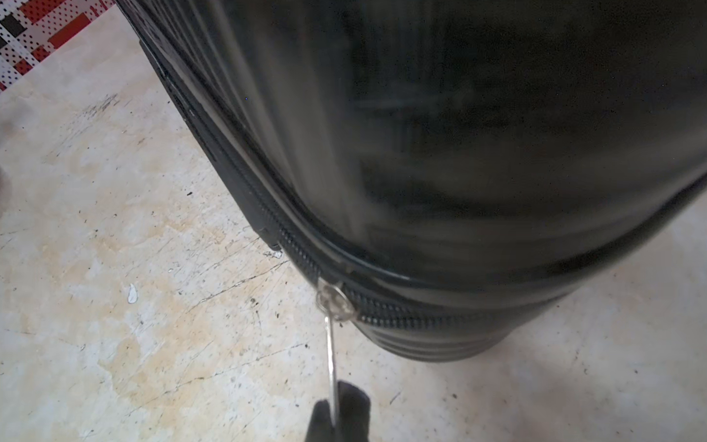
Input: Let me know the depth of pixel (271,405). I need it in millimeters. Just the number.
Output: 194
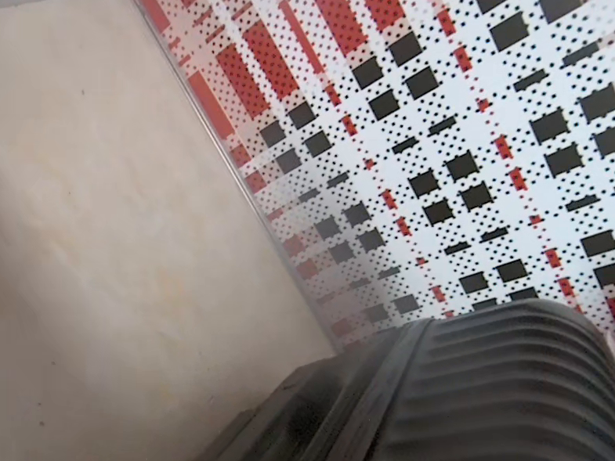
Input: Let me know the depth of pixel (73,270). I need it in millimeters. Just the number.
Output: 293
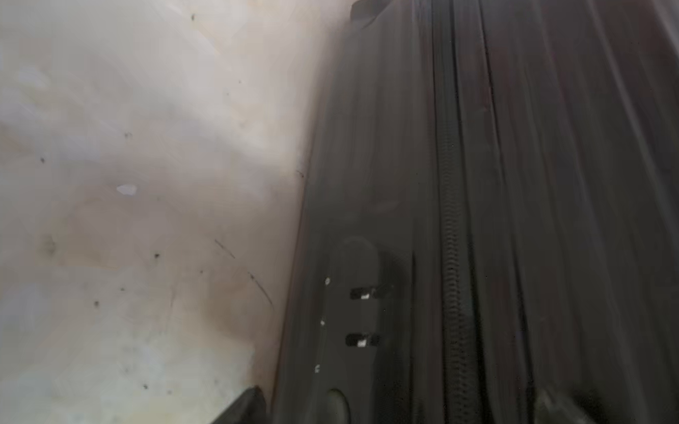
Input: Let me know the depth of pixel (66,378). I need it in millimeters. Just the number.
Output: 132
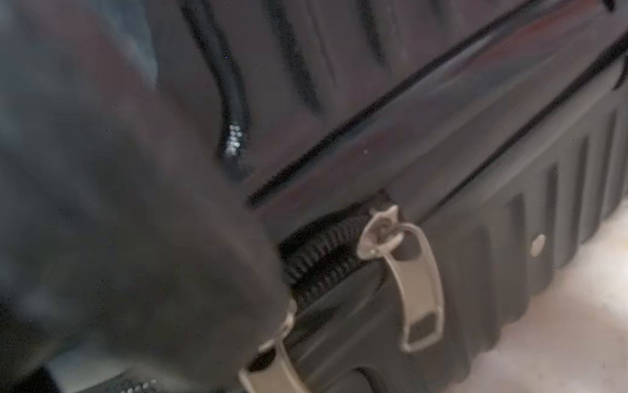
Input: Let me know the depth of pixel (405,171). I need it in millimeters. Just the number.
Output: 107
